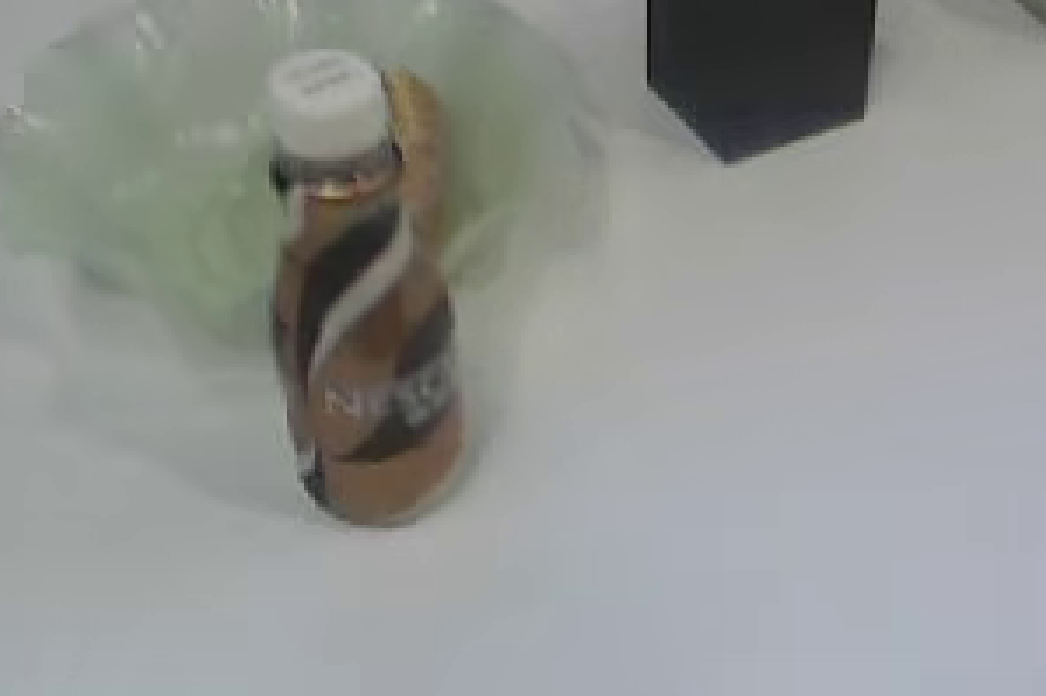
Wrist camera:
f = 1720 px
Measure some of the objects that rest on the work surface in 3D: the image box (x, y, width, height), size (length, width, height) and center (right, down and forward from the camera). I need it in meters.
1. brown plastic bottle: [269, 49, 196, 476]; [0.043, 0.043, 0.164]; [-0.047, -0.003, 0.536] m

